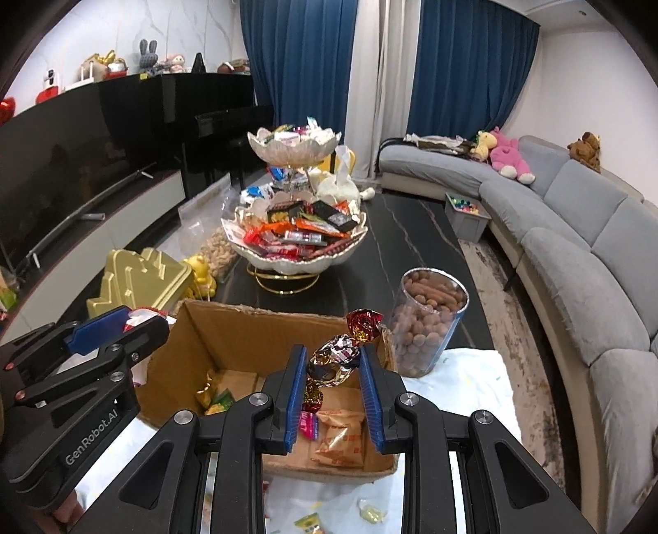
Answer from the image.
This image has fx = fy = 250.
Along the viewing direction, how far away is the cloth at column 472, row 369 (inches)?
About 14 in from the camera.
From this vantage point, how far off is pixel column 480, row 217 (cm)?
Close to 136 cm.
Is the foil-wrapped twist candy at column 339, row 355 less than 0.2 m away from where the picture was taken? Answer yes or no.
yes
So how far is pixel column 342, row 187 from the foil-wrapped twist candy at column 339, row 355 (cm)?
Close to 66 cm.
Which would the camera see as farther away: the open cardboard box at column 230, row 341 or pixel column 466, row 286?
My answer is pixel column 466, row 286.
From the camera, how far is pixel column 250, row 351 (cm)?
About 30 cm from the camera.
